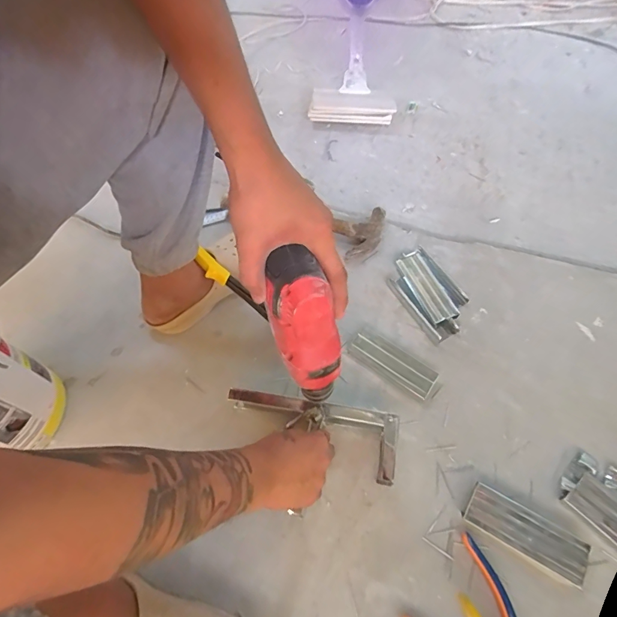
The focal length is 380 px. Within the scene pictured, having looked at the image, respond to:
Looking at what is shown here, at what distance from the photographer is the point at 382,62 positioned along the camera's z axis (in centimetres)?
118.1

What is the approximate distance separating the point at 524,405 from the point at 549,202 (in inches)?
20.29

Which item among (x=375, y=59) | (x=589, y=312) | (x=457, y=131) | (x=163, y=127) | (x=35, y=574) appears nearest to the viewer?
(x=35, y=574)

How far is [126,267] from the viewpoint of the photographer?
0.79m

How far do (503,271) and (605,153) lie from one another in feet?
1.72

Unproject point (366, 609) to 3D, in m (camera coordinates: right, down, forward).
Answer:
(0.068, 0.347, 0.453)

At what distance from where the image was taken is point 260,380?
23.32 inches

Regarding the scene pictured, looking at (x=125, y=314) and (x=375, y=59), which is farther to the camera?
(x=375, y=59)

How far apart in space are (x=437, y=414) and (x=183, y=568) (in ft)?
1.24

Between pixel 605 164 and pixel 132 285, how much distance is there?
3.678 feet

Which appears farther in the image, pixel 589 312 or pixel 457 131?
pixel 457 131

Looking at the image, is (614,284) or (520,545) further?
(614,284)

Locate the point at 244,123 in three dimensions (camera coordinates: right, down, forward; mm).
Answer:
(-48, -139, 285)

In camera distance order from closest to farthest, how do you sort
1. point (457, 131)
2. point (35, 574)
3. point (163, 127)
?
point (35, 574) < point (163, 127) < point (457, 131)

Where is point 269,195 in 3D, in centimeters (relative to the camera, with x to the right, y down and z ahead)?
(-3.0, -8.9, 29.9)

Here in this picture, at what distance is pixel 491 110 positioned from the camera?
0.99m

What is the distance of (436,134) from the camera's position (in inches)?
39.43

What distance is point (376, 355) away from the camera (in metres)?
0.60

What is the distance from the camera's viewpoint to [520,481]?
0.51m

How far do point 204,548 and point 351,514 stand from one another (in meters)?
0.18

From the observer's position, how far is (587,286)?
656 millimetres

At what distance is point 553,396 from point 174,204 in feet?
2.01

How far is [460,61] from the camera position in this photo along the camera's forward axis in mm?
1153
